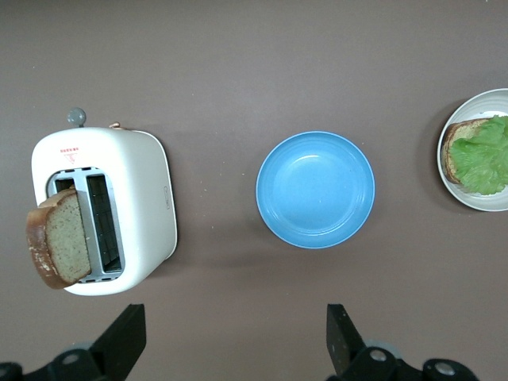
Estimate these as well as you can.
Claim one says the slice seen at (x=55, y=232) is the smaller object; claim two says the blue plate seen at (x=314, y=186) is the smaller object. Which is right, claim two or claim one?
Claim one
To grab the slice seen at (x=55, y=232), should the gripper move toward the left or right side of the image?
Left
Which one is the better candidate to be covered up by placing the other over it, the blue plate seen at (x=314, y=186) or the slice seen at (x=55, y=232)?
The slice
